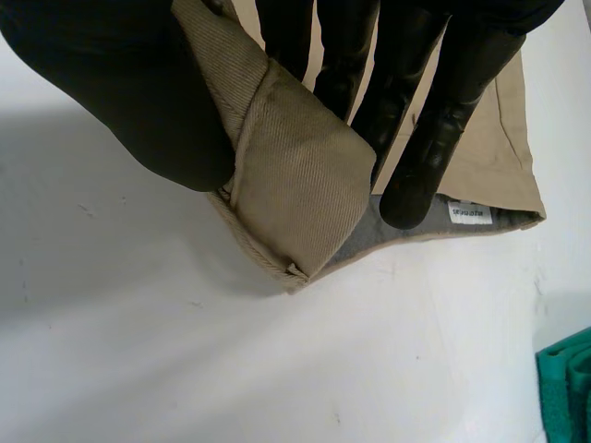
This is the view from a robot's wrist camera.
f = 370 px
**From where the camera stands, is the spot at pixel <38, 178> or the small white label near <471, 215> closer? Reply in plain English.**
For the spot at pixel <38, 178> versus the small white label near <471, 215>, closer to the camera is the spot at pixel <38, 178>.

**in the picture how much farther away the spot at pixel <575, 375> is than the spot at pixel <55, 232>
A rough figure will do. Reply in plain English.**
Compared with the spot at pixel <55, 232>, the spot at pixel <575, 375> is farther from the lens by 171mm.

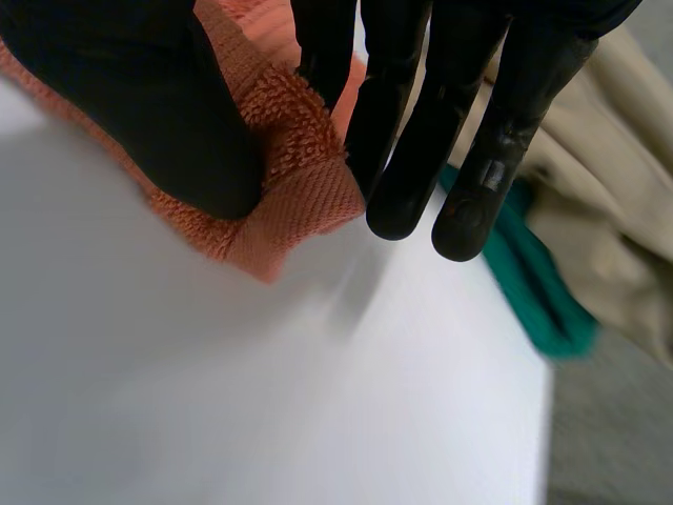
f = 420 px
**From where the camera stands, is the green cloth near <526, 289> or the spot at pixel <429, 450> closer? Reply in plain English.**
For the green cloth near <526, 289> versus the spot at pixel <429, 450>, closer to the camera is the spot at pixel <429, 450>.

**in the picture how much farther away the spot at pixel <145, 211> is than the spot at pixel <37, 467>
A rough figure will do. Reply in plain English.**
Compared with the spot at pixel <37, 467>, the spot at pixel <145, 211> is farther from the lens by 34mm.

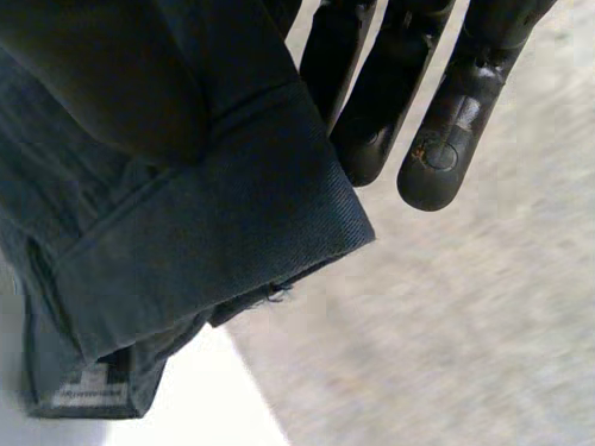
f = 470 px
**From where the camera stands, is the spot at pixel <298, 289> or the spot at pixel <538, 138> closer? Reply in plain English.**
For the spot at pixel <298, 289> versus the spot at pixel <538, 138>, closer to the camera is the spot at pixel <538, 138>.

